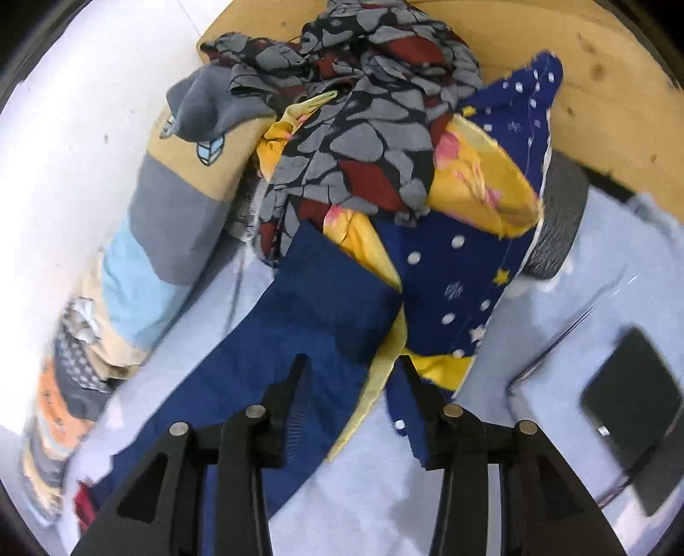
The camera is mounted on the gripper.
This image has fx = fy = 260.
(1) What's the camera depth reading for point column 180, row 479? Give it in mm.
Solution: Looks like 44mm.
(2) Distance of point column 169, row 125 from camera < 400mm?
Solution: Yes.
(3) quick q: point column 246, row 477 under 90mm from the cam?
Solution: Yes.
(4) distance from camera to point column 355, row 451? Give it in mm.
Solution: Close to 177mm.
(5) Estimate the real-world distance between point column 169, row 125 and point column 237, row 497. Give it in mm.
Solution: It comes to 349mm.
(6) Point column 300, row 74 and point column 530, row 312: which is further from the camera?
Solution: Point column 300, row 74, it's more distant.
(7) What's the distance from my viewpoint to point column 237, row 497? Give it in mm.
Solution: Point column 237, row 497 sits about 42mm away.
